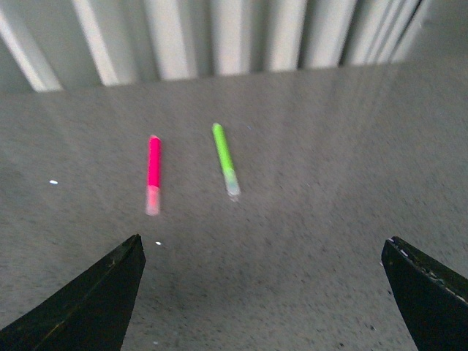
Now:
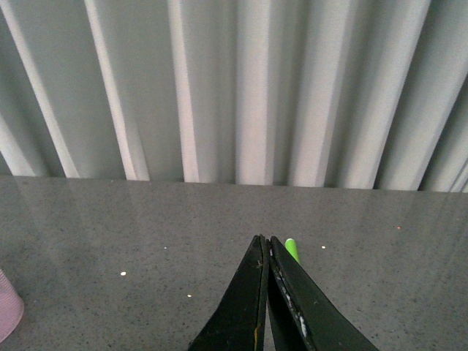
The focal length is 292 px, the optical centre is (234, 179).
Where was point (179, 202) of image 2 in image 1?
[101, 107]
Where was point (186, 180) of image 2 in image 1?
[105, 85]
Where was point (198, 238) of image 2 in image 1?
[126, 138]
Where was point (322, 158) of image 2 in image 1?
[243, 41]
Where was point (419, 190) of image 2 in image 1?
[340, 64]
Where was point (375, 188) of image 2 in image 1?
[299, 66]
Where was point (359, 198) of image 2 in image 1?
[283, 79]
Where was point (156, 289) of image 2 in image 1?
[90, 190]
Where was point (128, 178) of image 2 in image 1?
[38, 91]
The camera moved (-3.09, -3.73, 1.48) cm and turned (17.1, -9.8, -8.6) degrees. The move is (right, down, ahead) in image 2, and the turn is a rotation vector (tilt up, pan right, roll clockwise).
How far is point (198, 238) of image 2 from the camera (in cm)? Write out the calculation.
Match in image 1: (126, 138)
Lens distortion: small
Without the rotation = (126, 138) rotated by (-17.1, 9.8, 8.6) degrees = (181, 214)
Shift in y = 214 - 238 = -24 px
Pixels from centre = 214 - 179 = 35 px
Depth = (focal length * move down - pixels from centre * move ahead) / shift = (292 * (-3.73) - 35 * 1.48) / (-24) = (-1089.16 - 51.8) / (-24) = -1140.96 / (-24) = 47.5 cm
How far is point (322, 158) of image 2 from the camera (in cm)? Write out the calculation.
Match in image 1: (243, 41)
Lens distortion: small
Without the rotation = (243, 41) rotated by (-17.1, 9.8, 8.6) degrees = (304, 141)
Shift in x = 304 - 322 = -18 px
Pixels from centre = 304 - 234 = 70 px
Depth = (focal length * move right - pixels from centre * move ahead) / shift = (292 * (-3.09) - 70 * 1.48) / (-18) = (-902.28 - 103.6) / (-18) = -1005.88 / (-18) = 55.9 cm
